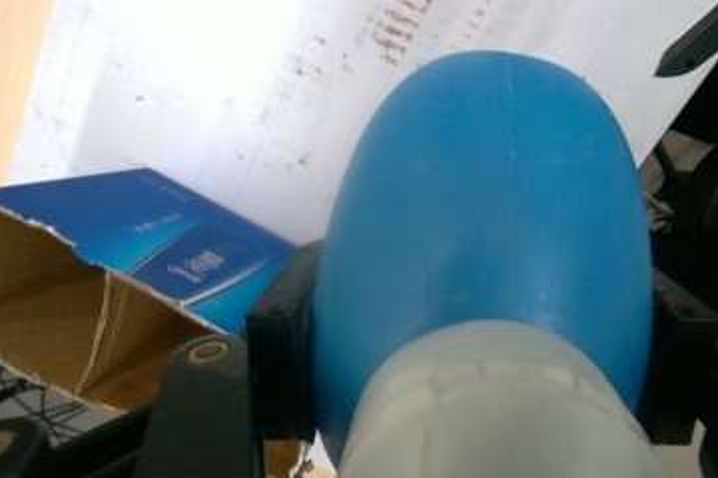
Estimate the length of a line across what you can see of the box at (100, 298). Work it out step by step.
True size ≈ 18.6 cm
Endpoints: (54, 386), (164, 178)
Size in pixels = √((164 - 54)² + (386 - 178)²) = 235 px
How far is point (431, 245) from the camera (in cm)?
6.9
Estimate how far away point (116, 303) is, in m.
0.27
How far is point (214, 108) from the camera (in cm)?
38.4
